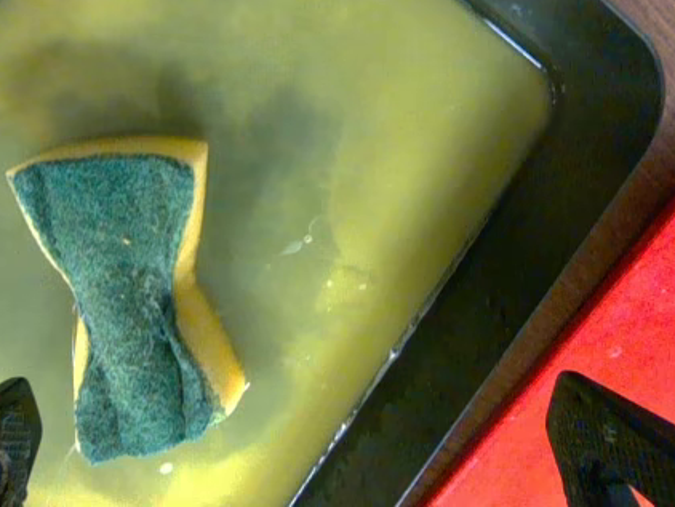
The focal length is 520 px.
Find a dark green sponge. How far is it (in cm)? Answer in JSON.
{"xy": [106, 203], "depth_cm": 13.9}
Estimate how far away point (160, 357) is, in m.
0.152
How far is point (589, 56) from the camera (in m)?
0.165
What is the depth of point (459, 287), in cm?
19.0
